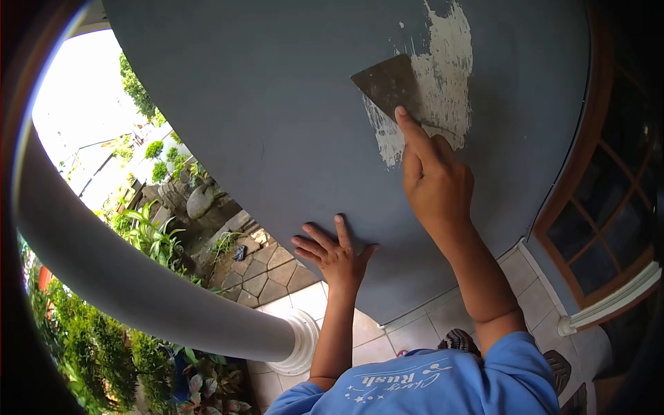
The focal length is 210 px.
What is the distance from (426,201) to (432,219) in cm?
2.4

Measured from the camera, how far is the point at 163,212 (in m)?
2.416

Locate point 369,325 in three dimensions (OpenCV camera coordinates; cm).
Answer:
(18.6, 75.7, 127.7)

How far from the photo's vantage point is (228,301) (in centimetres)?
89.2

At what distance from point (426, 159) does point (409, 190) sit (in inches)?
1.85

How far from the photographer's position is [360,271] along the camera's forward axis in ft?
1.288

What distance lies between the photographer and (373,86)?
0.198 metres

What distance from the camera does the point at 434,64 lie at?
20.1cm

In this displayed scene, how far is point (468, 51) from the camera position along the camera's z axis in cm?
18.9

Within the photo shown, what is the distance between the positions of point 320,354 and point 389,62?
483 mm

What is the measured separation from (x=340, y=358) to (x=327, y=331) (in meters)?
0.064

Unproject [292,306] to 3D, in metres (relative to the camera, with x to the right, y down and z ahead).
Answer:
(-0.384, 0.727, 1.505)

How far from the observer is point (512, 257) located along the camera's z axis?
1179mm

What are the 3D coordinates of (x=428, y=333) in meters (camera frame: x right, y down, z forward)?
(0.568, 0.791, 1.143)

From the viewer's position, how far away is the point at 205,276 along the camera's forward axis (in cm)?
185.2

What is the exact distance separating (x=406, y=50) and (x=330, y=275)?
1.227 feet

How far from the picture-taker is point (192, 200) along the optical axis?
8.749 feet
